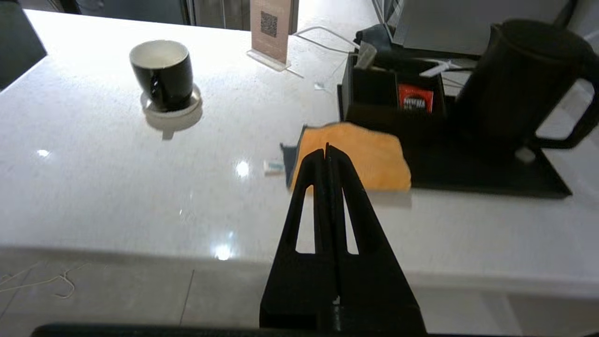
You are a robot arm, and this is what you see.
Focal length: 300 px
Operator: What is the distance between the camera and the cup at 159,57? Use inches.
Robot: 19.6in
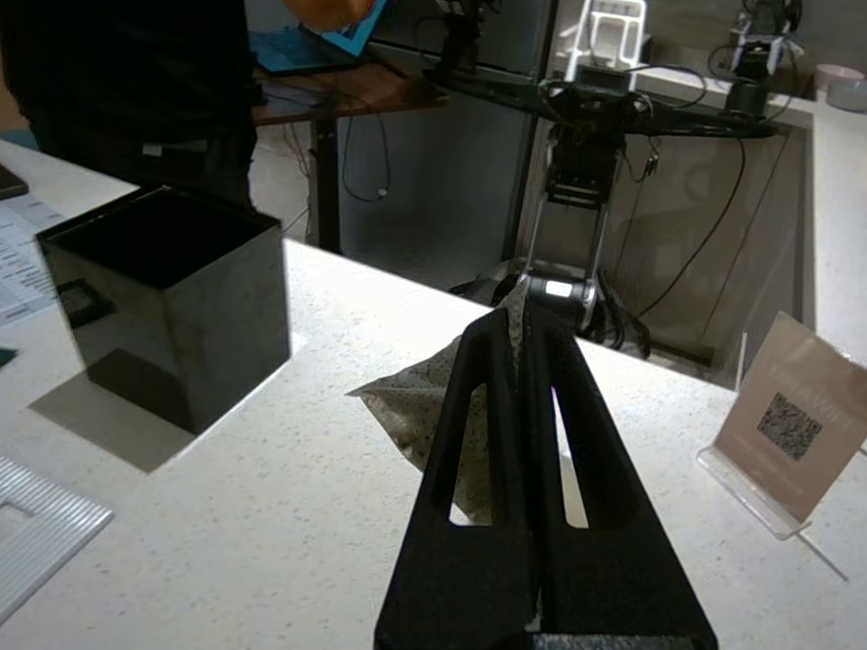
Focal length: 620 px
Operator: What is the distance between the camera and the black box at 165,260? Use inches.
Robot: 22.8in
